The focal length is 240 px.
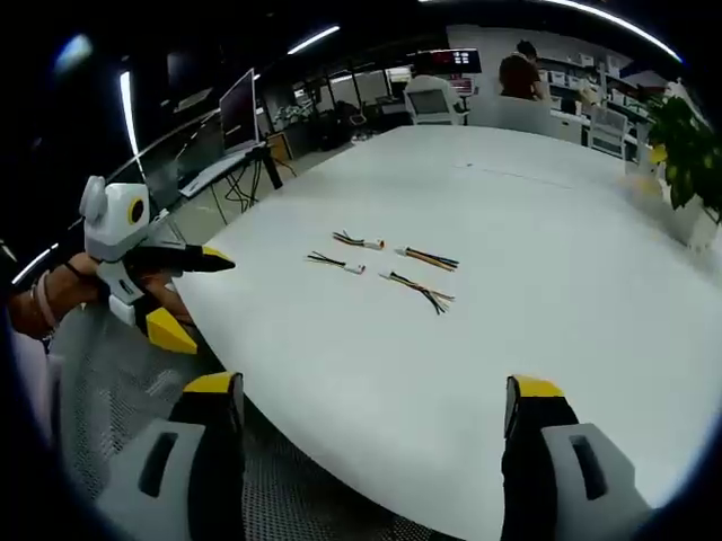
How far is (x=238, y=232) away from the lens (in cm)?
49.1

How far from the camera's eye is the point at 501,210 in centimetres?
33.1

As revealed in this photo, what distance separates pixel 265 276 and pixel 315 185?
1.153 feet

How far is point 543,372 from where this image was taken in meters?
0.149

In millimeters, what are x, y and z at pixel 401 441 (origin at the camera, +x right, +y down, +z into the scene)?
(24, 126, 146)

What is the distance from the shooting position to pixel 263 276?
1.102 ft

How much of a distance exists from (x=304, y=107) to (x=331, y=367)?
17.849ft

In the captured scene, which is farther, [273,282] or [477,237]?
[273,282]

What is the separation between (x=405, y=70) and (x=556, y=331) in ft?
15.749

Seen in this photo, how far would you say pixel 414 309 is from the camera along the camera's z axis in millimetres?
235

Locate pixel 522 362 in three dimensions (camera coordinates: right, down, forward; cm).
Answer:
(13.2, 7.6, 16.3)

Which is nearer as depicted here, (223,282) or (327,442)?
(327,442)

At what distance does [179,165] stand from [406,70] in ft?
15.437

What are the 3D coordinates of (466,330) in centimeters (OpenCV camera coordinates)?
(9.0, 5.3, 20.2)

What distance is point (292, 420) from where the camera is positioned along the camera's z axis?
6.78 inches

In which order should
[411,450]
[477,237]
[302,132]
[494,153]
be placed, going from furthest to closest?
[302,132] > [494,153] > [477,237] > [411,450]

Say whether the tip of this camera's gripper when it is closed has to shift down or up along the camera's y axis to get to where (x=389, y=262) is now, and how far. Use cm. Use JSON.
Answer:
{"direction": "up", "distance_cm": 7.0}

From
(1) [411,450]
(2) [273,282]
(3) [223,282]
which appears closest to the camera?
(1) [411,450]

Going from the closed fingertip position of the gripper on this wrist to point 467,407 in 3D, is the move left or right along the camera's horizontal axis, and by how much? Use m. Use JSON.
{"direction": "right", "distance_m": 0.065}

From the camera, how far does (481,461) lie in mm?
117

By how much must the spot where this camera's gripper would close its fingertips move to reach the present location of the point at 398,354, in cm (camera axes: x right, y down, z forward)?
(1.5, 1.7, 7.5)

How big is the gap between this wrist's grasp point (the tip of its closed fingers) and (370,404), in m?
0.069

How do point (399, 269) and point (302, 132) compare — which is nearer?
point (399, 269)

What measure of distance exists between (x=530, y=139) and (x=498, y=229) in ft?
2.371

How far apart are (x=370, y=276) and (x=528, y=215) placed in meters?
0.266

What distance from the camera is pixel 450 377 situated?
0.573ft

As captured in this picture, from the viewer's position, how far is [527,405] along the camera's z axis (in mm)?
68
